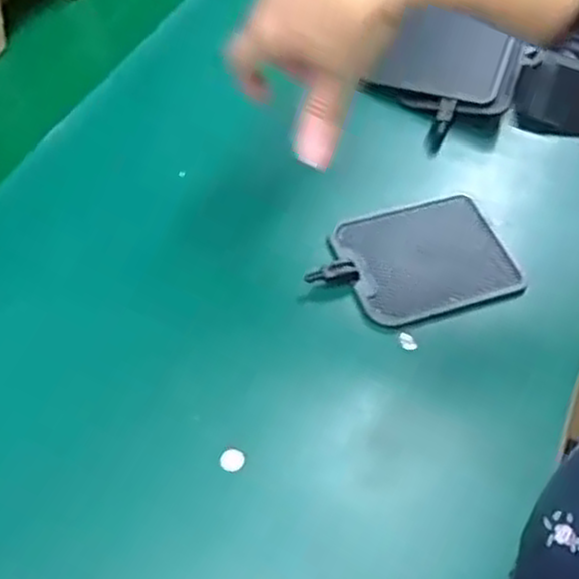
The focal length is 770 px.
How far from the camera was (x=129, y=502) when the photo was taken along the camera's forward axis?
0.443 meters

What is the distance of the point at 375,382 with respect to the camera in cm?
47.4

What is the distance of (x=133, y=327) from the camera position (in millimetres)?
490

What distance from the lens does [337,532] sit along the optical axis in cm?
44.1

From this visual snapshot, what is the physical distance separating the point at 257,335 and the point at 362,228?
0.318 ft

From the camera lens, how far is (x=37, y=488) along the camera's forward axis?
0.436 meters

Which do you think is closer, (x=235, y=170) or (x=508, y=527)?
(x=508, y=527)

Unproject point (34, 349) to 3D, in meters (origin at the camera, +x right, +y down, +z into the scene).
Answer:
(-0.155, 0.037, 0.474)

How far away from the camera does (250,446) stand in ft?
1.528

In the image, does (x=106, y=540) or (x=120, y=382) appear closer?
(x=106, y=540)

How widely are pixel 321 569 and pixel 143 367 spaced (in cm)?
16.1

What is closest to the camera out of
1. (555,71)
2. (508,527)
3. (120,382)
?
(555,71)

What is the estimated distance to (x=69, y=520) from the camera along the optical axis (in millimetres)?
430

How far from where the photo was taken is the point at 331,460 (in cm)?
46.1

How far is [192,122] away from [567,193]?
24.4 centimetres

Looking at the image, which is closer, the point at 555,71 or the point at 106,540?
the point at 555,71

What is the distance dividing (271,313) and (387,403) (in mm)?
93

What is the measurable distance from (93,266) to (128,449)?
118 millimetres

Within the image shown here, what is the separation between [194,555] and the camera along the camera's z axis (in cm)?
42.9

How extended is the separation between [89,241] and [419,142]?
22.4cm

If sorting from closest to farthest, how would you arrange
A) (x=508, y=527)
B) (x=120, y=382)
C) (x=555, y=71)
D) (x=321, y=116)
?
(x=555, y=71) → (x=321, y=116) → (x=508, y=527) → (x=120, y=382)

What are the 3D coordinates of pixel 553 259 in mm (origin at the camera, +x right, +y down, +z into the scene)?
(160, -18, 464)

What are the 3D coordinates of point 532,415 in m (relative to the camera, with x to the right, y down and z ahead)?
(0.143, 0.074, 0.449)
